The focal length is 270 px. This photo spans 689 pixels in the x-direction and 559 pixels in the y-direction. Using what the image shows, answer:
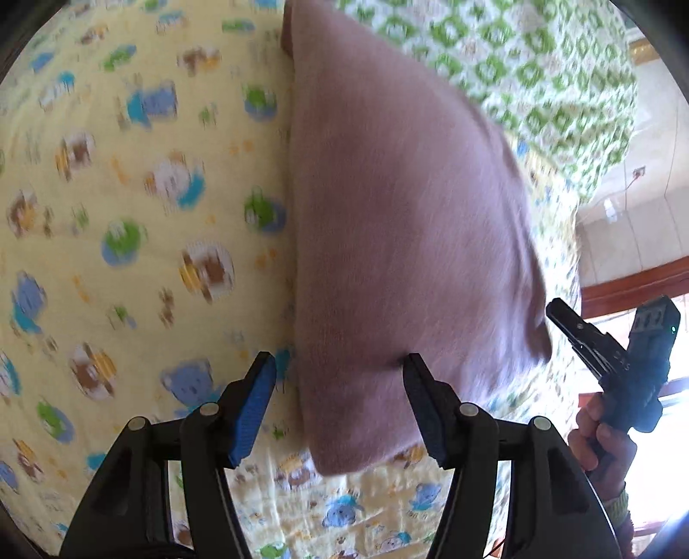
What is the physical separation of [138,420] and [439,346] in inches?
5.61

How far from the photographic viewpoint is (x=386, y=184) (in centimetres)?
12.3

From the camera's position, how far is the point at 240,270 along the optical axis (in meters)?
0.118

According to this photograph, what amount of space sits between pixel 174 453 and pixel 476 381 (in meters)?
0.173

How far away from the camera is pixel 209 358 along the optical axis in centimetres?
10.4

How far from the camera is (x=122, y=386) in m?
0.080

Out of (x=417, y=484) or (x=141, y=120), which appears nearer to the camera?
(x=141, y=120)

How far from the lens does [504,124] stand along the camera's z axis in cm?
26.3

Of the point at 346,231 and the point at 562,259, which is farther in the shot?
the point at 562,259

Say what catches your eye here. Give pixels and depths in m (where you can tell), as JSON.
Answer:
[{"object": "yellow sheet", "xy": [129, 258], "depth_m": 0.091}, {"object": "green checked quilt", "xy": [538, 78]}]

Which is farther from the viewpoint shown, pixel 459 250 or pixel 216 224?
pixel 459 250

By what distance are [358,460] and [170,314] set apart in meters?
0.112

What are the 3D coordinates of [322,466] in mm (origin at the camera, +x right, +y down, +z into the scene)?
(-9, 89, 111)

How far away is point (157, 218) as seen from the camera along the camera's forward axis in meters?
0.100

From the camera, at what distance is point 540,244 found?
28.4 cm

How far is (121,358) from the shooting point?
0.083m

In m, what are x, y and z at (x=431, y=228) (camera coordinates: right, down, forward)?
(0.049, -0.032, 0.134)

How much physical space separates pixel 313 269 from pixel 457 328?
9.0 centimetres
